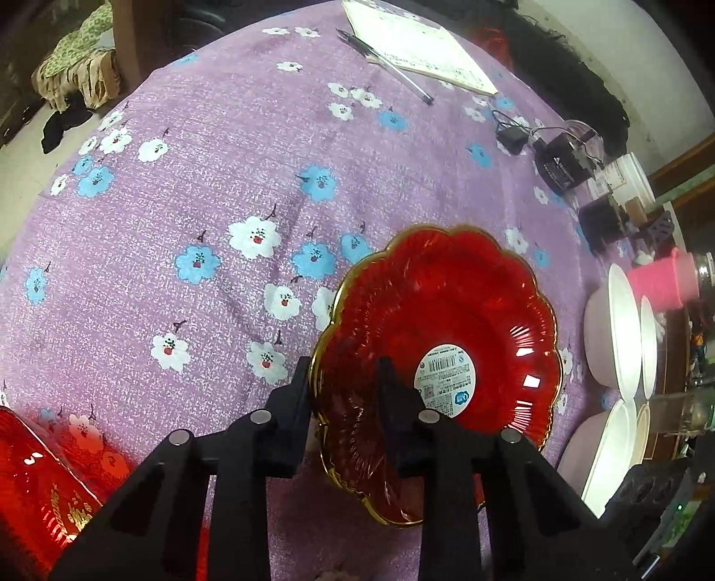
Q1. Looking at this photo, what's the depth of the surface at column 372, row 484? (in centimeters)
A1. 9.5 cm

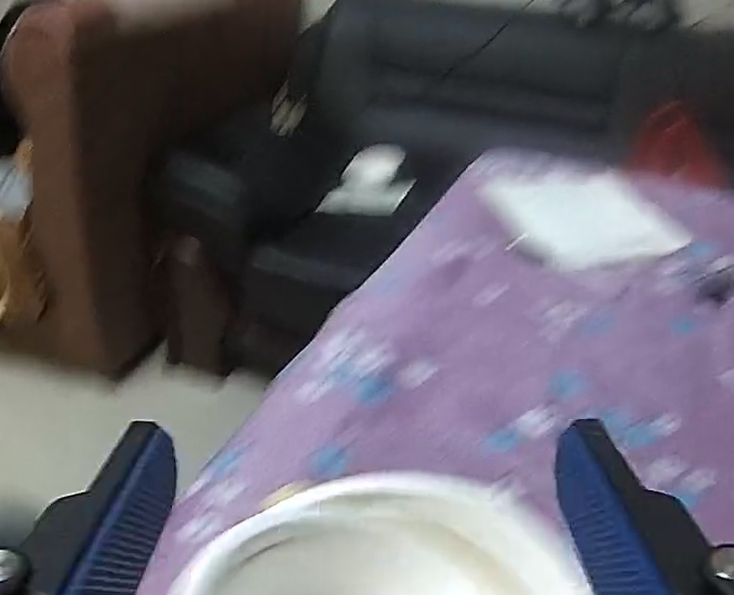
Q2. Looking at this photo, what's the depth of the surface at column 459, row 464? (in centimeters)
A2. 39.5 cm

